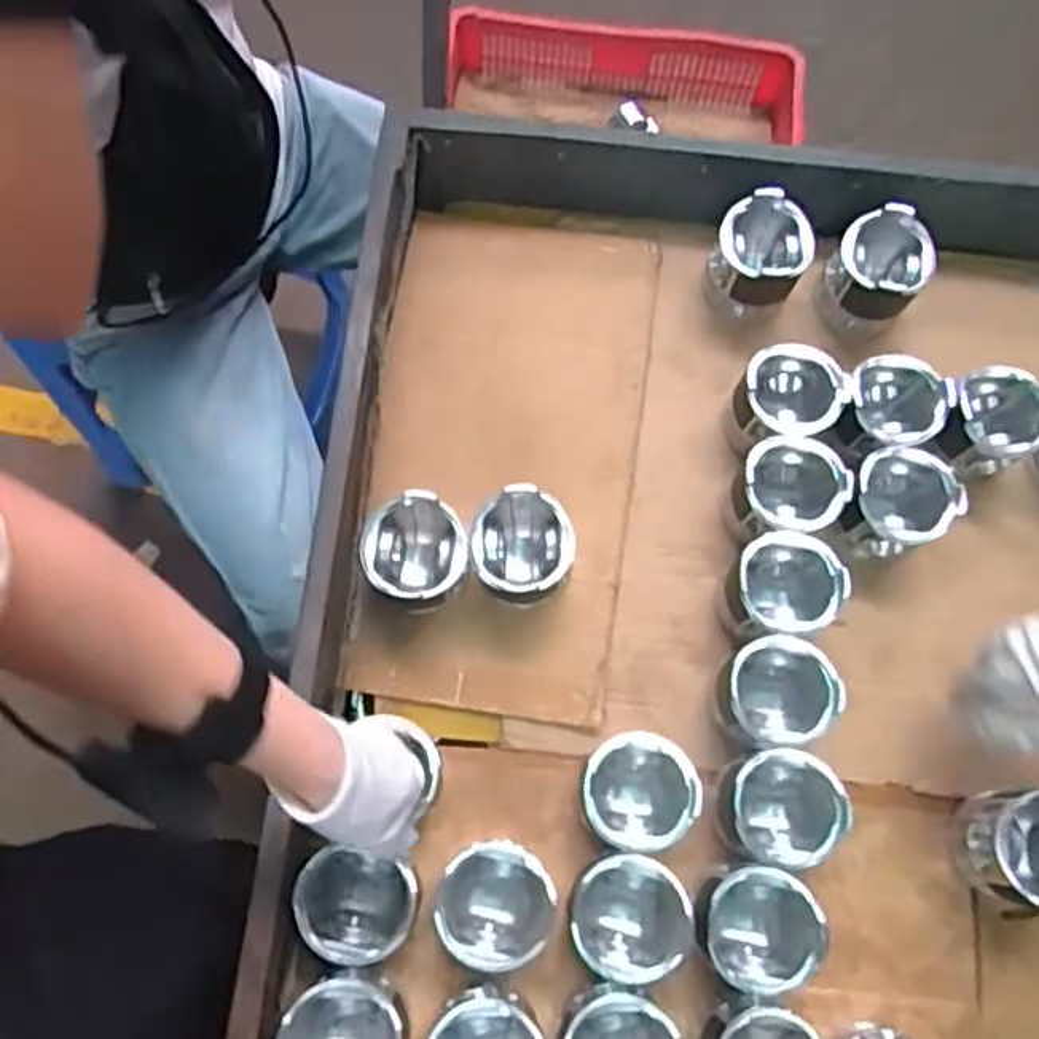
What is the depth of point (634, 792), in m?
0.651
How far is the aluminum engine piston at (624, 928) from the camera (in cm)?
66.6
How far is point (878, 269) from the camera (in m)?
0.775
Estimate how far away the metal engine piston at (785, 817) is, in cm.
68.4
